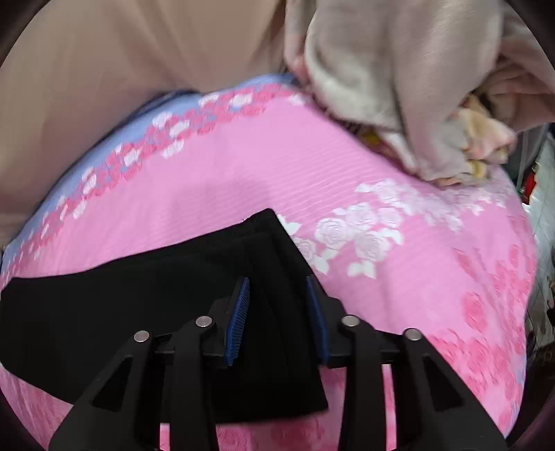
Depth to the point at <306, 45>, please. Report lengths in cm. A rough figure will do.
20
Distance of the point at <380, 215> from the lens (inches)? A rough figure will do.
6
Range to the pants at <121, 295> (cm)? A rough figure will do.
14
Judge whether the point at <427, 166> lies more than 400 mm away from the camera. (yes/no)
no
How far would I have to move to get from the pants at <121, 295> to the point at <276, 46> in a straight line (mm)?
409
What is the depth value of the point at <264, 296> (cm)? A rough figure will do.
13
